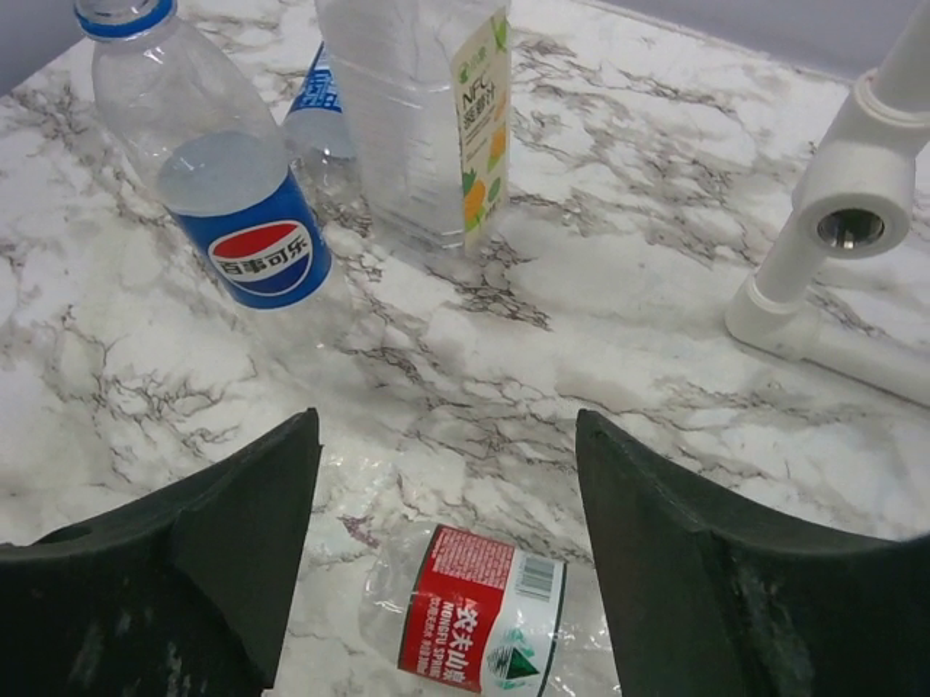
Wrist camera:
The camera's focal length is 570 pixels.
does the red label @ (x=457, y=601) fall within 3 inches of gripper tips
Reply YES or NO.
NO.

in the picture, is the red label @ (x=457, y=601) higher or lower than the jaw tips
Lower.

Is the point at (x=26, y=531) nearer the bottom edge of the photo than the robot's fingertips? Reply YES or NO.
YES.

